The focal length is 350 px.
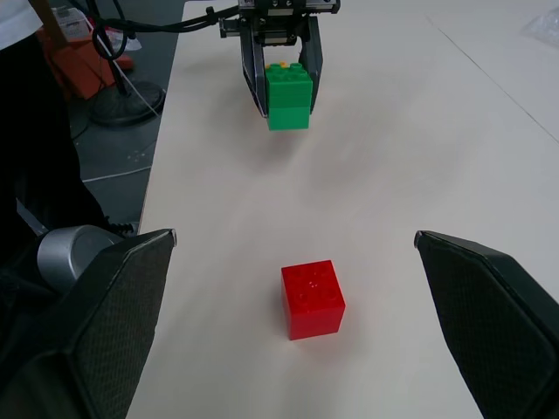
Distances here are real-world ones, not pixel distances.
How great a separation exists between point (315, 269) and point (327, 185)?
0.380 feet

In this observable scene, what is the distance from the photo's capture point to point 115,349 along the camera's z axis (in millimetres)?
64

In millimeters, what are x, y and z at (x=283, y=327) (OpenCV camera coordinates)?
(5, 73, 211)

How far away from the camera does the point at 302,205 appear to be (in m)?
0.276

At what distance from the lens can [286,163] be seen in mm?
309

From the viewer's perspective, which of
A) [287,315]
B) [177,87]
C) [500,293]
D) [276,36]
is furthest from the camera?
[177,87]

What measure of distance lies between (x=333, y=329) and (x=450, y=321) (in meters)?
0.124

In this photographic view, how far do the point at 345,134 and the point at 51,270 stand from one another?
0.326 metres

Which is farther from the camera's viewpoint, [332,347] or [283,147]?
[283,147]

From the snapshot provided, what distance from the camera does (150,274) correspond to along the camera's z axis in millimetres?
83

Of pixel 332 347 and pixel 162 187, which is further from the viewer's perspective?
pixel 162 187

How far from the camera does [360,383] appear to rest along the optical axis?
18.7cm

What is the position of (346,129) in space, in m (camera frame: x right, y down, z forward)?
(0.070, -0.079, 0.340)

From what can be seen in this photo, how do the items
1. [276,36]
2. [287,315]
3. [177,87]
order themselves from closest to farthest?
[287,315]
[276,36]
[177,87]

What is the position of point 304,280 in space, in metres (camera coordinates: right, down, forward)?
(0.016, 0.038, 0.186)

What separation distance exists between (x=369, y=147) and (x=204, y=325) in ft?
0.705

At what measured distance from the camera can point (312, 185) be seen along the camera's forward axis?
0.954 feet

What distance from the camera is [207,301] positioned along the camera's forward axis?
22.4 cm

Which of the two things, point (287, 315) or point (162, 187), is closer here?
point (287, 315)

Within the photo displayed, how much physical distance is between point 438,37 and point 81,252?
537 mm

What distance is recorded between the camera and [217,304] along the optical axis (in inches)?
8.76

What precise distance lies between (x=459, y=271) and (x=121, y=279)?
0.240 ft

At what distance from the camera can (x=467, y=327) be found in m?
0.075
